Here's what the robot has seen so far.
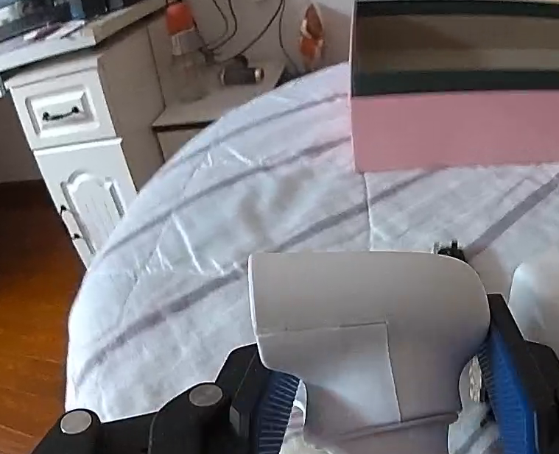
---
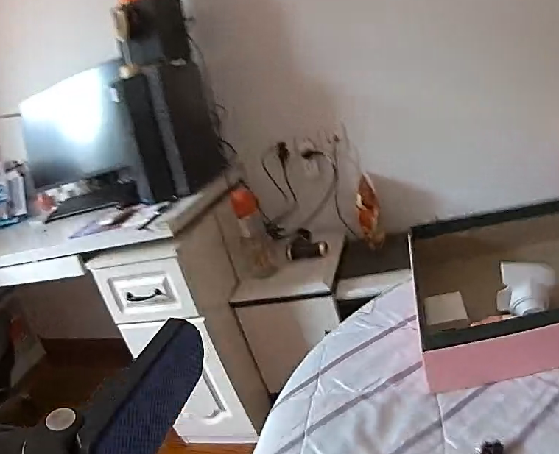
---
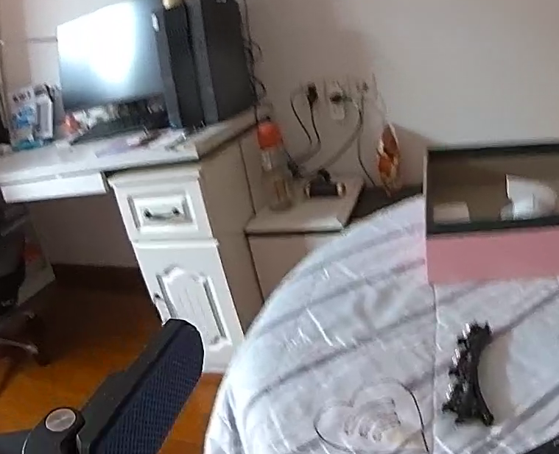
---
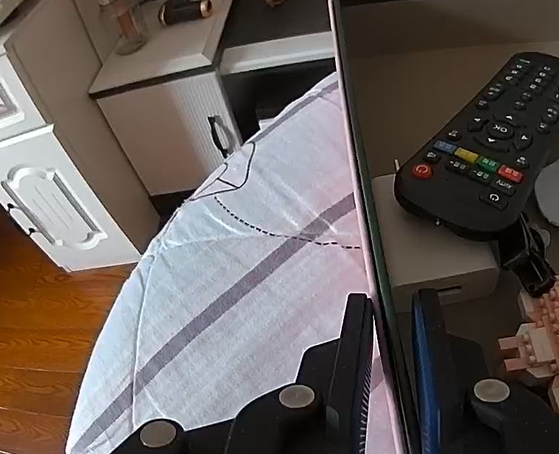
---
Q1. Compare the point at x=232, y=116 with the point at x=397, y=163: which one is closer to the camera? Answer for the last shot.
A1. The point at x=397, y=163 is nearer.

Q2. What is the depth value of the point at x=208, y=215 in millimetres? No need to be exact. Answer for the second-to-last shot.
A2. Somewhere near 1135 mm.

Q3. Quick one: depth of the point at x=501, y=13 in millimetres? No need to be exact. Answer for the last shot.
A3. Its depth is about 221 mm.

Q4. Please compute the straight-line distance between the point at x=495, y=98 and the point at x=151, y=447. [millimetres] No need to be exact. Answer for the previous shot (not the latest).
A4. approx 1453 mm

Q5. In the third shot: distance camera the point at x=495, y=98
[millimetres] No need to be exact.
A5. Roughly 1275 mm.

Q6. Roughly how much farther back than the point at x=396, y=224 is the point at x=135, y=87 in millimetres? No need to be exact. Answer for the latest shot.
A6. The gap is 734 mm.

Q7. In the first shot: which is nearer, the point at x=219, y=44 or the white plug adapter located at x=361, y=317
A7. The white plug adapter located at x=361, y=317 is closer to the camera.

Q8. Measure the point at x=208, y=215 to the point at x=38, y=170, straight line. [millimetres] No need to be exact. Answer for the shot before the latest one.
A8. approx 640 mm

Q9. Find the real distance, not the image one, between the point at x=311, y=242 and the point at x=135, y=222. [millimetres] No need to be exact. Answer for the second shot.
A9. Best guess: 532 mm.

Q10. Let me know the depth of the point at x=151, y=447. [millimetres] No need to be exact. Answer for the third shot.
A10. I'd say 88 mm.

